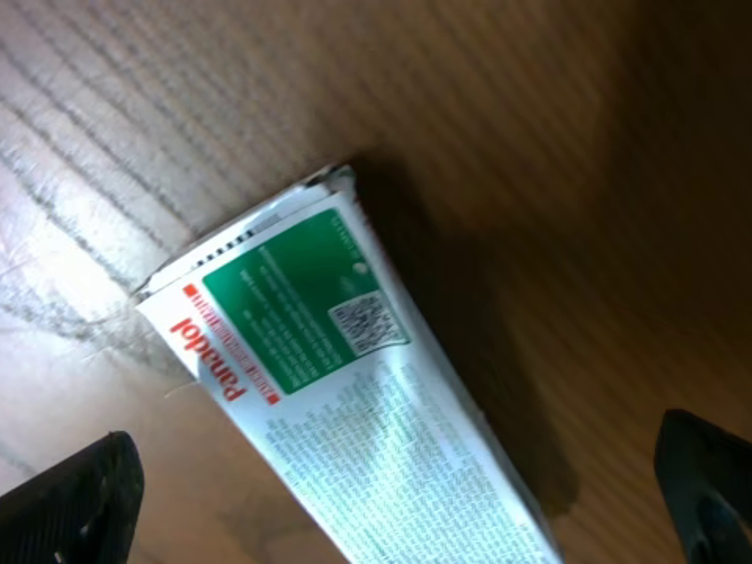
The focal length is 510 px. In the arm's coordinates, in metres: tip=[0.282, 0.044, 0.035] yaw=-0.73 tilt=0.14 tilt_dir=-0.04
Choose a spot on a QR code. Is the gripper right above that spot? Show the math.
QR code: at (364, 315)
Spot straight below the gripper: (373, 395)
Error right in the image ~ -0.002 m
Error up in the image ~ 0.021 m
Image right, in the arm's axes = (cos(yaw), sin(yaw)) = (cos(-0.73), sin(-0.73)) = (0.745, -0.667)
Image up, in the arm's axes = (-sin(yaw), cos(yaw)) = (0.667, 0.745)
Move = error right * image right + error up * image up = -0.002 * (0.745, -0.667) + 0.021 * (0.667, 0.745) = (0.013, 0.017) m
Goal = tip + move = (0.282, 0.044) + (0.013, 0.017) = (0.295, 0.061) m
Length of the move = sqrt(0.013**2 + 0.017**2) = 0.021 m
Lined up (within 0.02 m)? 0.021 >= 0.02, so no
